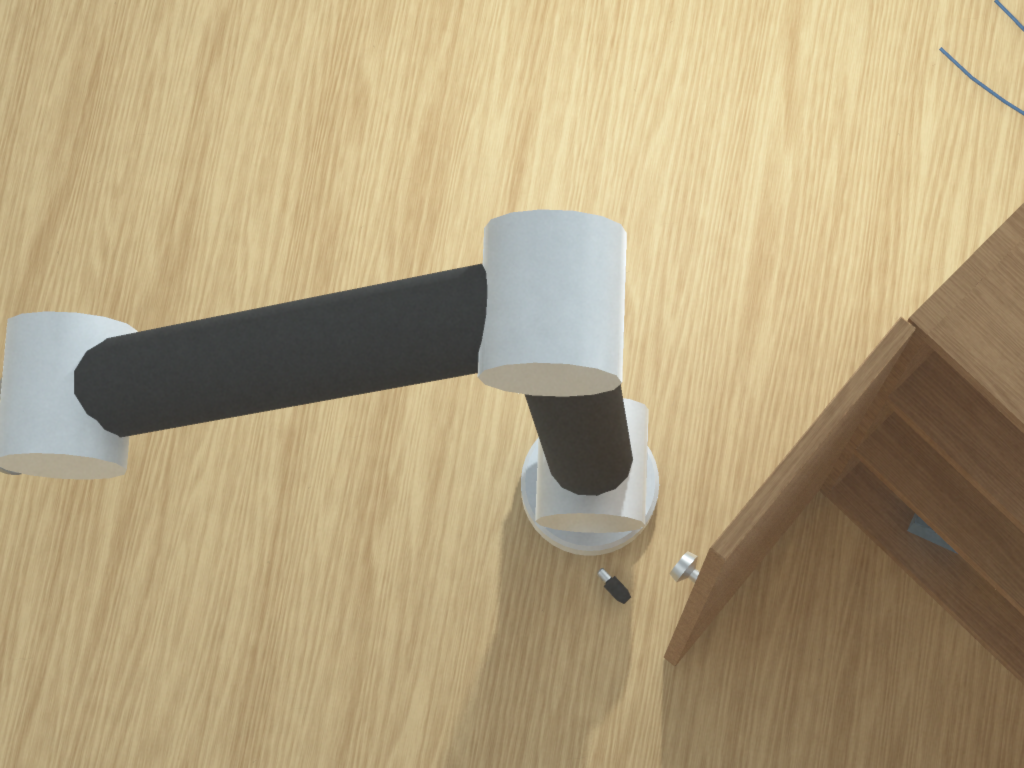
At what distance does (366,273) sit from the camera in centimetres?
243.7

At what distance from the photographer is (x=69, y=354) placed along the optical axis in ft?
6.071

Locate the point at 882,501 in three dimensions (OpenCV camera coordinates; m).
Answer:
(0.351, 0.111, 2.363)

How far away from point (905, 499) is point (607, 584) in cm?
32.5

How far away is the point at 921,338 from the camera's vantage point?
1.794 m

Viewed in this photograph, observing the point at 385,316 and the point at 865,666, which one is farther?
the point at 865,666

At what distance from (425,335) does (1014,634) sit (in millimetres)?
844

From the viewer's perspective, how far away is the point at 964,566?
2.348 metres

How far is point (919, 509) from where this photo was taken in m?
2.157

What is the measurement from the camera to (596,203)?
245.2 cm

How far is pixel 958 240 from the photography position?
2.440 meters

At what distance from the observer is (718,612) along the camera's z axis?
2332 millimetres

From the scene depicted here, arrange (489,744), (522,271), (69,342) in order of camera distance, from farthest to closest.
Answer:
(489,744) → (69,342) → (522,271)

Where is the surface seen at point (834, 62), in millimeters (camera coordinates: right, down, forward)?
(321, -320, 2484)

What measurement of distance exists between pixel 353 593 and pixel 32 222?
0.488 metres

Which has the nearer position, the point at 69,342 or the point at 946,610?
the point at 69,342

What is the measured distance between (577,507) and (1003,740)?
472 mm
